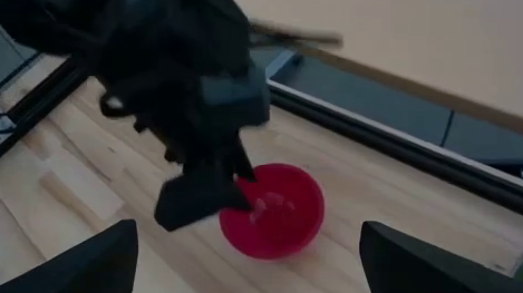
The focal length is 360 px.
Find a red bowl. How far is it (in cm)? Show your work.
Location: (270, 231)
Endpoints: (251, 256), (298, 168)
Size in pixels = √((298 − 251)² + (256 − 168)²) = 100 px
Actual size ≈ 11.7 cm
Depth = focal length × actual size ÷ size in pixels = 360 × 11.7 ÷ 100 = 42.1 cm
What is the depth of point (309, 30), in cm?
55.8
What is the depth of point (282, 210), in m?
0.423
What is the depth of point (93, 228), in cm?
52.3
